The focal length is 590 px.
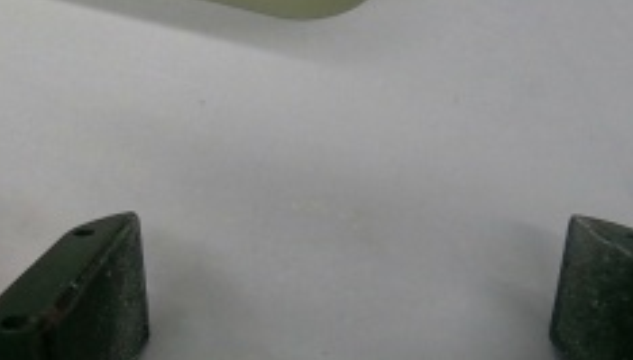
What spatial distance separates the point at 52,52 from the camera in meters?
0.135

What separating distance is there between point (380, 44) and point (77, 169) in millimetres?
73

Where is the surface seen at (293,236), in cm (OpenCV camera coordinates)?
(-0.4, 1.1, 11.1)

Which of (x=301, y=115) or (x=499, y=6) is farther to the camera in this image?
(x=499, y=6)

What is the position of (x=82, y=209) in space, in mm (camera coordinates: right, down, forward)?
(-46, 6, 113)

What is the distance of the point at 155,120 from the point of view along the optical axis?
126mm

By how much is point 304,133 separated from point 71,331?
0.071 metres

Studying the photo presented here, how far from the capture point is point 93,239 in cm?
7.9

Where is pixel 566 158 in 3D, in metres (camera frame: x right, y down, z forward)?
(0.052, -0.004, 0.124)

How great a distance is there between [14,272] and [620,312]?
0.326ft

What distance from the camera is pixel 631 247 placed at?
7.8cm

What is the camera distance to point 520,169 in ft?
0.399

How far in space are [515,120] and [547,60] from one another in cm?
2.0

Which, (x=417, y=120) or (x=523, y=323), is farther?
(x=417, y=120)

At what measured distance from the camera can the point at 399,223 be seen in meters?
0.114

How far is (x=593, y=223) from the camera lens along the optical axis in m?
0.087

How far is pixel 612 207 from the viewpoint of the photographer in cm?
11.8

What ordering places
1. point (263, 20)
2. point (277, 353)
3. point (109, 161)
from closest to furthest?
point (277, 353) < point (109, 161) < point (263, 20)

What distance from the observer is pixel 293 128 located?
0.412ft

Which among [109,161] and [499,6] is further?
[499,6]

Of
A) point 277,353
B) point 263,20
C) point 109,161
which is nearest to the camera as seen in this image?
point 277,353

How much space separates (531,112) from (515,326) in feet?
0.164

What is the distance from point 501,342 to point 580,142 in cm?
5.0
